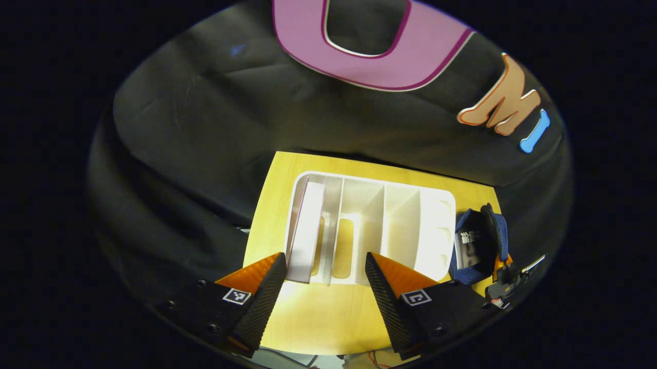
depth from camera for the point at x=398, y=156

Looks like 19.0 inches.

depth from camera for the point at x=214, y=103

Looks like 8.8 inches.

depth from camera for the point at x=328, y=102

Looks like 11.2 inches.

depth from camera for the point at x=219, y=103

Looks like 9.0 inches.

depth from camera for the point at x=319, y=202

Looks like 8.1 inches.

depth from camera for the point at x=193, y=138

Looks like 10.2 inches.

